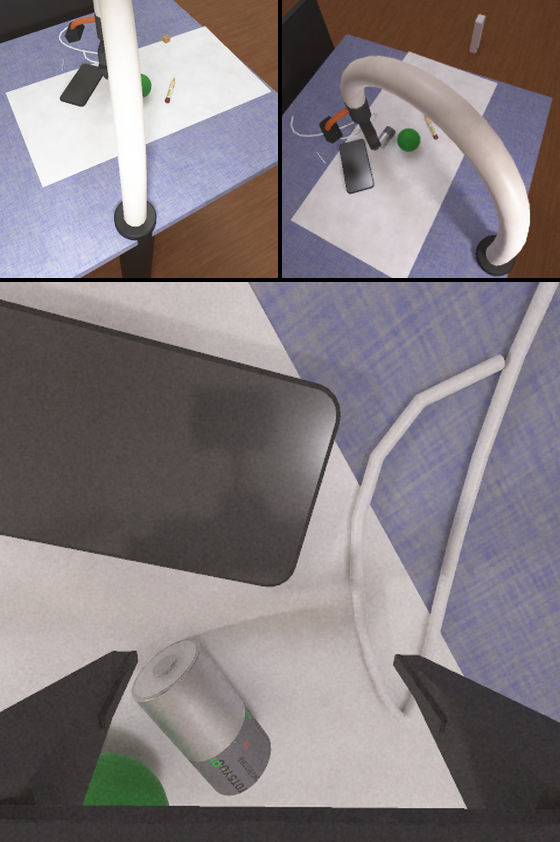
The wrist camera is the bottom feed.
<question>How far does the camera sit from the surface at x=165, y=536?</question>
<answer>~126 mm</answer>
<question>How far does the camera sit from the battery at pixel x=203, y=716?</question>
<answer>~130 mm</answer>
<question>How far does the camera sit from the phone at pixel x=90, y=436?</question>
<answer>~110 mm</answer>
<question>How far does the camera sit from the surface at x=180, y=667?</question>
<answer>~131 mm</answer>
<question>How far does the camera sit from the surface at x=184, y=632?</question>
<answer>~151 mm</answer>
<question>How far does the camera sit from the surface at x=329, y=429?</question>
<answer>~120 mm</answer>
